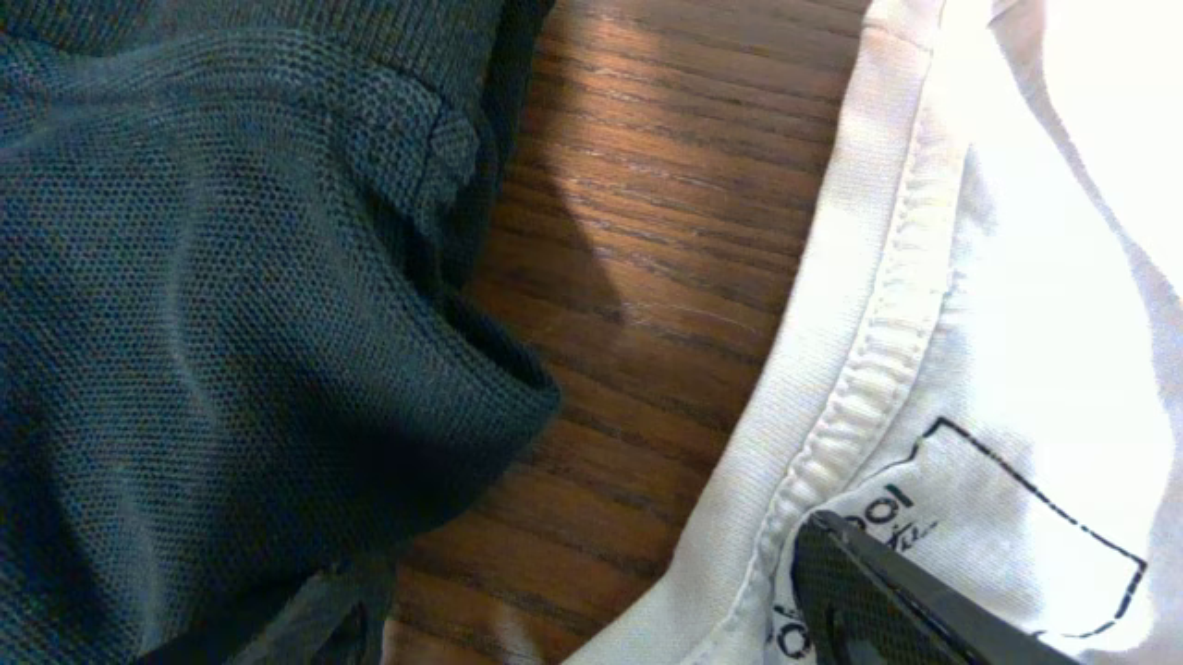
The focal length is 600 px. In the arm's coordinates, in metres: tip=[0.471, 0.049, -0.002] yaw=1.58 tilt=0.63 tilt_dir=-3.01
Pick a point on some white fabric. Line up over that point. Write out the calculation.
White fabric: at (971, 381)
Going straight down, the gripper lands at: (594, 539)
Error right in the picture ≈ 0.061 m
Error up in the picture ≈ 0.025 m
Picture right, in the arm's axes = (cos(yaw), sin(yaw)) = (cos(1.58), sin(1.58)) = (-0.009, 1.000)
Picture up, in the arm's axes = (-sin(yaw), cos(yaw)) = (-1.000, -0.009)
Move = error right · picture right + error up · picture up = 0.061 · (-0.009, 1.000) + 0.025 · (-1.000, -0.009) = (-0.026, 0.061) m
Goal = tip + move = (0.471, 0.049) + (-0.026, 0.061) = (0.445, 0.110) m
Distance to move = √((-0.026)² + 0.061²) = 0.066 m
Lined up before the move (within 0.02 m)? 0.066 ≥ 0.02, so no
